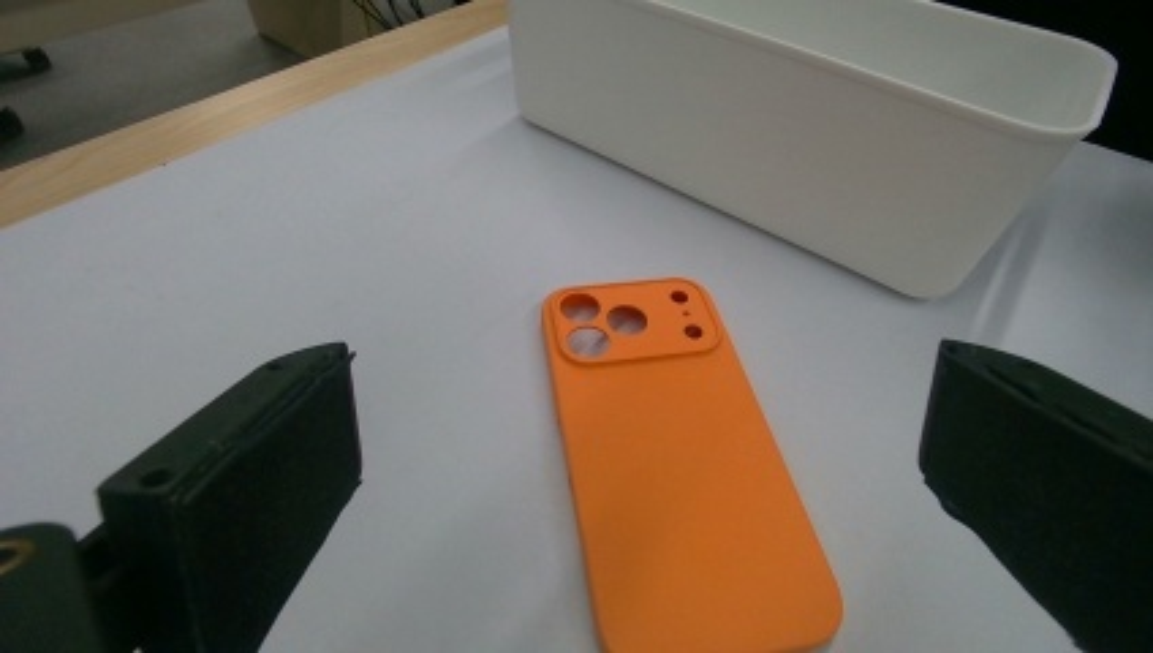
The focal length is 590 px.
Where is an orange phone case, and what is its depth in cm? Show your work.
Location: (689, 461)
Endpoints: (572, 491), (778, 453)
Size in the image = √((778 − 572)² + (491 − 453)²) = 209 px
Actual size ≈ 7.3 cm
Distance from the camera = focal length × actual size / size in the image = 590 × 7.3 / 209 = 20.6 cm
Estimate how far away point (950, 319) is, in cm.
26.7
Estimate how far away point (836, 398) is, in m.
0.235
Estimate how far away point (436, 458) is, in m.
0.210
